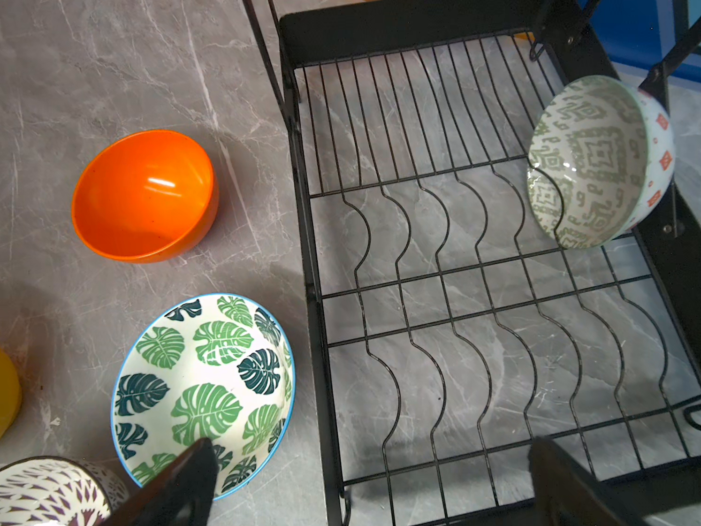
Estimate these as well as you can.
lens-to-grey-green patterned bowl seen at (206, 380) distance (centimetres):
25.3
camera-to-dish rack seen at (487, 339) distance (centimetres):
26.7
the dish rack lateral position vs fingertips (centimetres):
9.5 right
lateral move to align with the grey-green patterned bowl (centimetres):
13.6 left
